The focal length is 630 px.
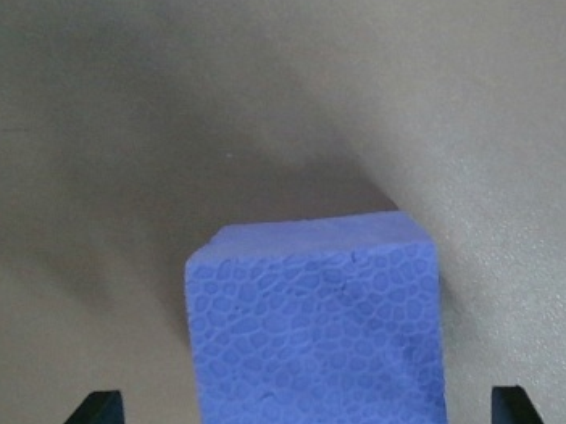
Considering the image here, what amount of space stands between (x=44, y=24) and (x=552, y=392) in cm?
20.6

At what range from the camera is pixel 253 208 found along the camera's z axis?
0.206 metres

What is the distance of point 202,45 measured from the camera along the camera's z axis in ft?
0.660

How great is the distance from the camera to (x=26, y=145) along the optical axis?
210 millimetres

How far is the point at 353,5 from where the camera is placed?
7.70 inches

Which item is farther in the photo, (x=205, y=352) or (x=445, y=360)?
(x=445, y=360)

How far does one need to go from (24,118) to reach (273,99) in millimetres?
80

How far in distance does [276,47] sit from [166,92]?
1.50 inches

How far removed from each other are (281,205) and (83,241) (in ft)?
0.216

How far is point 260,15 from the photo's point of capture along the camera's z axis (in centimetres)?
19.8

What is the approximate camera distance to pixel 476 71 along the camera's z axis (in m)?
0.195

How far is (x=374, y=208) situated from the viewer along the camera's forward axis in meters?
0.203

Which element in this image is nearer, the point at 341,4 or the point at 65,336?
the point at 341,4

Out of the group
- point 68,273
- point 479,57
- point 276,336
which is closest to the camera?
point 276,336

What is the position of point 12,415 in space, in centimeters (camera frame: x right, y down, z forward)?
(-8.9, 6.7, 22.2)

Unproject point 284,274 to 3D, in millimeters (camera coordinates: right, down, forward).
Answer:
(1, 14, 147)

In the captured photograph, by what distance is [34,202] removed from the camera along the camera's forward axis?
0.696 ft

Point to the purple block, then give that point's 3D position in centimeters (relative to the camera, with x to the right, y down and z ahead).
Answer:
[318, 365], at (0.9, 3.6, 15.0)
